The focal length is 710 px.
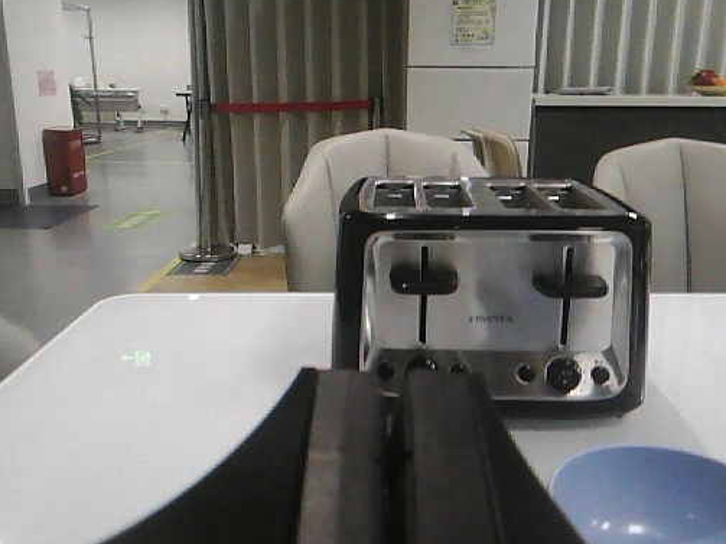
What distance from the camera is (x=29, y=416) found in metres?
0.614

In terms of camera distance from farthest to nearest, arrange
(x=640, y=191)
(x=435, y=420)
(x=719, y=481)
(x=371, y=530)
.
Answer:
(x=640, y=191) > (x=719, y=481) > (x=435, y=420) > (x=371, y=530)

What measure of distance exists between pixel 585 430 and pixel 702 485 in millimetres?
158

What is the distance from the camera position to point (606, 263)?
1.824 feet

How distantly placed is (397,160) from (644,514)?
4.000ft

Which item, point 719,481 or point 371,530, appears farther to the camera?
point 719,481

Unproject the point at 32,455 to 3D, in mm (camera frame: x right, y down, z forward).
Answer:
(-250, 139, 554)

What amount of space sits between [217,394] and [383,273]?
205 millimetres

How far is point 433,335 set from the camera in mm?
578

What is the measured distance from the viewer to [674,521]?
0.432 m

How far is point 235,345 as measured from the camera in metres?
0.771

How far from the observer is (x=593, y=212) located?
0.564m

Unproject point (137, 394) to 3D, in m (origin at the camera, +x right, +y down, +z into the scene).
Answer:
(-0.203, 0.111, 0.654)

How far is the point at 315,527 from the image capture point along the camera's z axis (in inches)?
3.09

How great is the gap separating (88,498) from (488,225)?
1.139ft

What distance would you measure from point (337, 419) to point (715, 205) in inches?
58.22

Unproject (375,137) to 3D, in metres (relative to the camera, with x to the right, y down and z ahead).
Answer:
(0.030, -0.305, 1.600)

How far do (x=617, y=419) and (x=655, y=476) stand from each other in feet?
0.551

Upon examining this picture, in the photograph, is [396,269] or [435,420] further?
[396,269]

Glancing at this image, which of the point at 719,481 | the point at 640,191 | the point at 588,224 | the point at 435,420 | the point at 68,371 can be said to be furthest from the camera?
the point at 640,191

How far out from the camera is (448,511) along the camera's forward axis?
80 millimetres

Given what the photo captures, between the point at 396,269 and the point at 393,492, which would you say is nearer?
the point at 393,492

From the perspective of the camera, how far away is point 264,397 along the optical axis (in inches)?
25.44
